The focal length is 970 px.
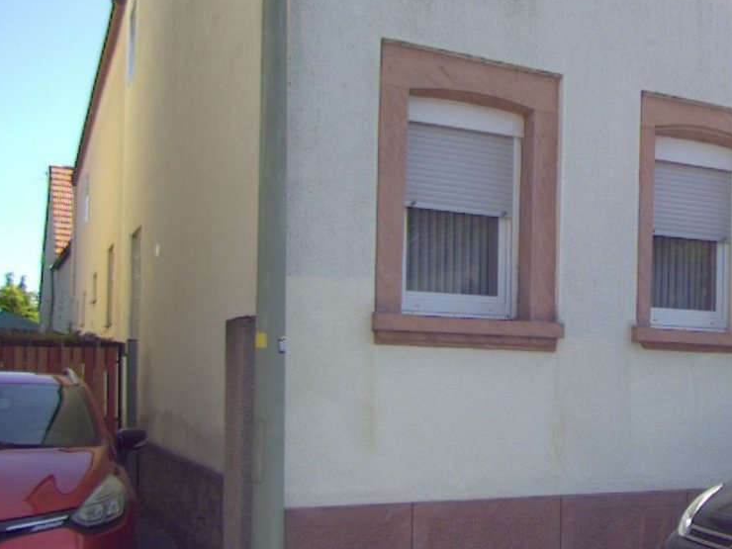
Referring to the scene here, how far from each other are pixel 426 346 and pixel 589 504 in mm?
1565

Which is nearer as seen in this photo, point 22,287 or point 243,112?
point 243,112

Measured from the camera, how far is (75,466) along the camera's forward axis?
19.6 feet

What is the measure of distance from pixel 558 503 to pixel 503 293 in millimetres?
1404

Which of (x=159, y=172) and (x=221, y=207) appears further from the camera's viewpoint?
(x=159, y=172)

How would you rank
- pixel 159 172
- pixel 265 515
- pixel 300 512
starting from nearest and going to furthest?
pixel 265 515 < pixel 300 512 < pixel 159 172

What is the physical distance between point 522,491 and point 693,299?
2.34 m

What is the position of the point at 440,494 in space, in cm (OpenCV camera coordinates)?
(46, 131, 598)

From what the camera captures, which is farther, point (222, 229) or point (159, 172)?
point (159, 172)

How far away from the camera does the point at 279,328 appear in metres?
5.75

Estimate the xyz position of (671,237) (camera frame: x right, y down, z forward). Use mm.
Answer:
(2377, -291, 7387)

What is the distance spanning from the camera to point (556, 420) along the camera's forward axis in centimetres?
631

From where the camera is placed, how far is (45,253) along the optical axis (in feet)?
145

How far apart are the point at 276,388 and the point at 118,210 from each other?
344 inches

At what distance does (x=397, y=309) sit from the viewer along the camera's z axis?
5925 mm

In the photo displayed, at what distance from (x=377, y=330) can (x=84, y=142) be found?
56.5ft

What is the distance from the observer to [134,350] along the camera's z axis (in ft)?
39.2

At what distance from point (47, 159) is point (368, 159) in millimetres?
40802

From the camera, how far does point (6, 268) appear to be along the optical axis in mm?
51744

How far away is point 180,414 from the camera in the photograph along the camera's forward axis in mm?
8750

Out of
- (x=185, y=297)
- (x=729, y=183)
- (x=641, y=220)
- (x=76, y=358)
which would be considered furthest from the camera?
(x=76, y=358)

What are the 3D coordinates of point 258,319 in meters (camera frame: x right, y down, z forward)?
(-0.56, 0.24, 5.43)

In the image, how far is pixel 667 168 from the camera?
23.1ft
